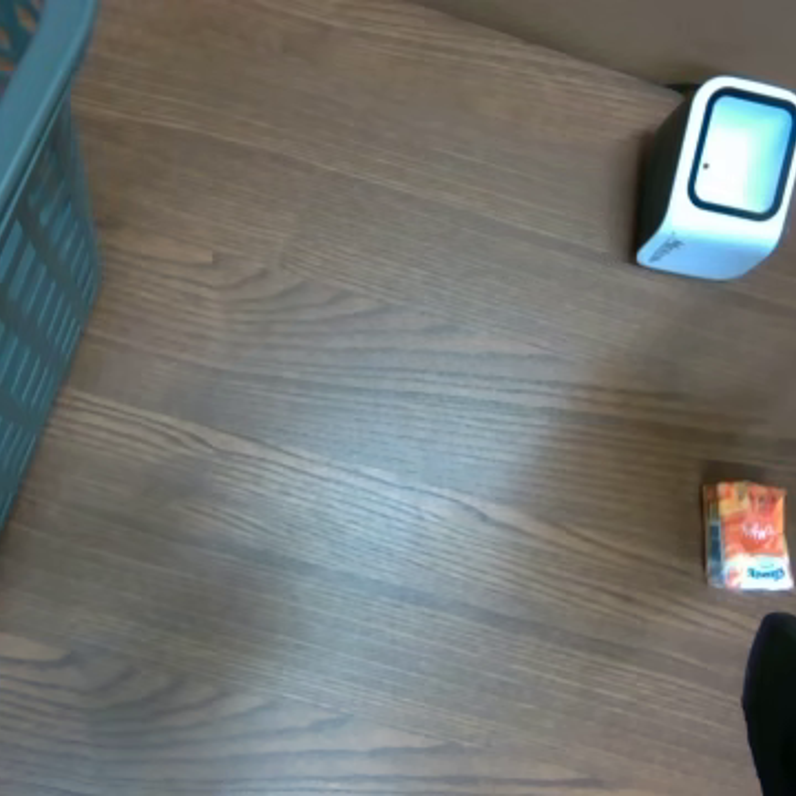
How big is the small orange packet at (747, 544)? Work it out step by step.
Physical span ≈ 7.4 cm
Edge pixels: (745, 484), (750, 590)
Span in pixels = sqrt((750 - 745)^2 + (590 - 484)^2) = 106 px
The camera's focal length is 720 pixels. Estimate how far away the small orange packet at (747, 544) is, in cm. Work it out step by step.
Distance from the camera = focal length * physical span / span in pixels = 720 * 7.4 / 106 = 50.3 cm
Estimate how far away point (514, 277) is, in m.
0.549
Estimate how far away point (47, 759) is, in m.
0.450
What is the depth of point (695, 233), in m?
0.512
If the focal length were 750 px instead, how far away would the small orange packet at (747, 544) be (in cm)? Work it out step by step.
Distance from the camera = focal length * physical span / span in pixels = 750 * 7.4 / 106 = 52.4 cm
